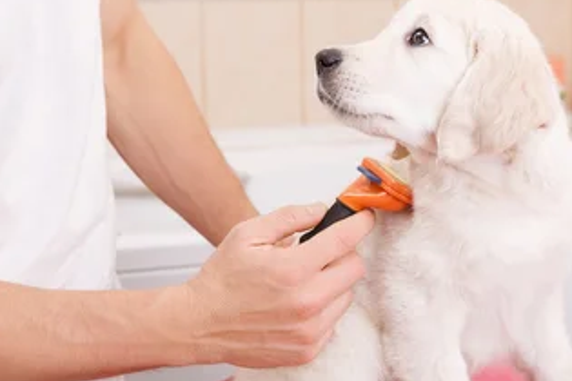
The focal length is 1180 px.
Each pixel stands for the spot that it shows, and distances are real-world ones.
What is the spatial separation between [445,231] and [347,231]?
105 millimetres

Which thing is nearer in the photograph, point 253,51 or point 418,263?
point 418,263

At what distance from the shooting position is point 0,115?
108 cm

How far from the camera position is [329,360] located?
107 centimetres

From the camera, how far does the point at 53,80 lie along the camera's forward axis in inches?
43.7

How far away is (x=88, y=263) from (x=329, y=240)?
12.3 inches

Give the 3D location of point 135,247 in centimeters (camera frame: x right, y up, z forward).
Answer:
(-24, -9, 190)

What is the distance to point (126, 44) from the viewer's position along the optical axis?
131 cm

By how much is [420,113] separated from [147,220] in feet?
4.98

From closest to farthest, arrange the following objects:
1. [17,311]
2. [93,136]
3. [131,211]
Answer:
[17,311] → [93,136] → [131,211]

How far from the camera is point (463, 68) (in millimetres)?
1085

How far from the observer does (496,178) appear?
1.06 m

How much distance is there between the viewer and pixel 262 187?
2643mm

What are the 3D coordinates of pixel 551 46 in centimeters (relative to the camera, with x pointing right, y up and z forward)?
(67, 37, 295)

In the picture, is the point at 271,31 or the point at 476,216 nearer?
the point at 476,216

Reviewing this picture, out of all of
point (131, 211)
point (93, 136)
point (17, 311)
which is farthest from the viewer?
point (131, 211)

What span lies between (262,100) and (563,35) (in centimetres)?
79

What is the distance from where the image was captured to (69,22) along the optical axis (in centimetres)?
112

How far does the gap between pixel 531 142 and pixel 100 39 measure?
0.45 metres

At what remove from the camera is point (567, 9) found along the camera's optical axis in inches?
116

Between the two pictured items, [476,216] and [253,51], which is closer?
[476,216]

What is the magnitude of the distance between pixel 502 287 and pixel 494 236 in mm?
52

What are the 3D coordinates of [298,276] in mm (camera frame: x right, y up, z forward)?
(10, -69, 955)
